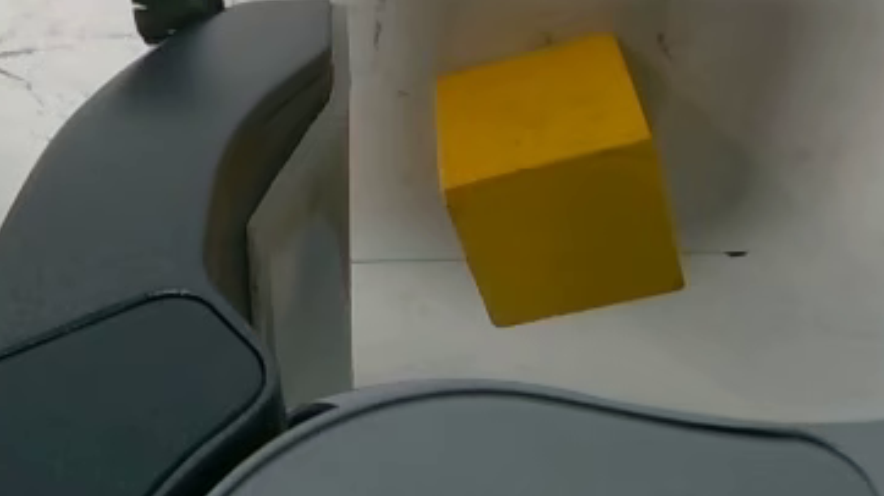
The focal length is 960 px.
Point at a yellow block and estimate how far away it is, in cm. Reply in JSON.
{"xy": [550, 177], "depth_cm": 17.1}
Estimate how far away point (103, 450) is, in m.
0.066
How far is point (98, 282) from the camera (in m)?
0.078
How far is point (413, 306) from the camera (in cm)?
25.1
